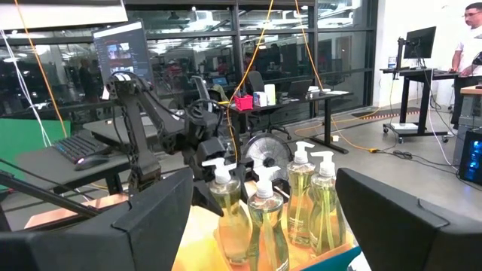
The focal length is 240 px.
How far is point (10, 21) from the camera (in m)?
2.89
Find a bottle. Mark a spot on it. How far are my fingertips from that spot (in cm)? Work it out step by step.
Where the fingertips would meet: pixel (267, 177), depth ~ 10.9 cm
Bottle: pixel (300, 166), depth ~ 53.5 cm
Forward = object depth - fingertip depth = 53.5 - 10.9 = 42.6 cm
Right of the fingertips ~ 11.2 cm
Down from the fingertips ~ 4.9 cm
Straight-line distance = sqrt(forward**2 + right**2 + down**2) = sqrt(42.6**2 + 11.2**2 + 4.9**2) = 44.3 cm
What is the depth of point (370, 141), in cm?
371.4
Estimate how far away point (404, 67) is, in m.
3.45
